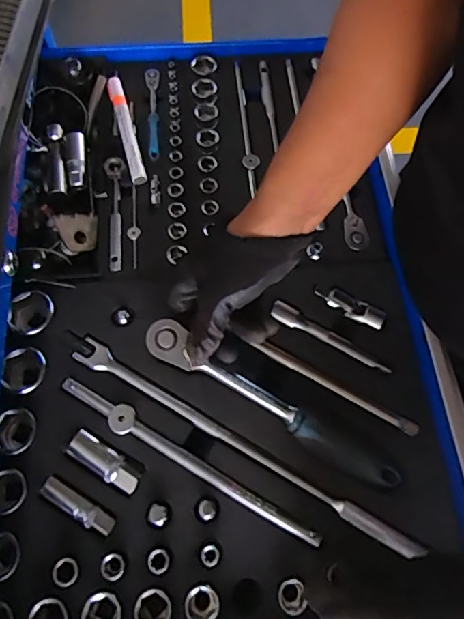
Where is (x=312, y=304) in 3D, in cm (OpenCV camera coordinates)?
(7.7, -0.8, 48.2)

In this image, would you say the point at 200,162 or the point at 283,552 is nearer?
the point at 283,552

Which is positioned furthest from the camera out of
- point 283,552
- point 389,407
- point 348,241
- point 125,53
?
point 125,53

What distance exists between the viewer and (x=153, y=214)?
508mm

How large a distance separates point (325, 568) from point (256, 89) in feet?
1.600

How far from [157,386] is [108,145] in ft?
0.871

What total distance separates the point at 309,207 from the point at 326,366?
159mm

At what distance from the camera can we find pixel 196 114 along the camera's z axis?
0.532 meters

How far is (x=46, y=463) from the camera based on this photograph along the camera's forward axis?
0.429 m

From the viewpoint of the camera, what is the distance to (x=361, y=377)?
0.466 meters

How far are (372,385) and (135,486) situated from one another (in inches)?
8.64

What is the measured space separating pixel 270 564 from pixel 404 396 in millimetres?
176

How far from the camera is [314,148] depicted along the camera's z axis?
365mm

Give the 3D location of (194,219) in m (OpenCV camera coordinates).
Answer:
(-0.038, -0.094, 0.498)

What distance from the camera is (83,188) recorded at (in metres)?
0.518

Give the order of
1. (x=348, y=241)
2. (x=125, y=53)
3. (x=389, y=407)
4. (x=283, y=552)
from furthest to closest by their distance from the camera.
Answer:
1. (x=125, y=53)
2. (x=348, y=241)
3. (x=389, y=407)
4. (x=283, y=552)

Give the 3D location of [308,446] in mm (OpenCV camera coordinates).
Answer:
(66, 113, 448)

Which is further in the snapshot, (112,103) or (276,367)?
(112,103)

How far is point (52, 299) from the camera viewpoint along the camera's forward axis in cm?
47.1

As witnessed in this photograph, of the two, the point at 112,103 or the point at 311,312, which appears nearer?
the point at 311,312

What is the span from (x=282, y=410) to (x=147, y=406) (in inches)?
4.55

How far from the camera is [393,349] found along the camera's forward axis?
468 mm

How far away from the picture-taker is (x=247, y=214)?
15.01 inches
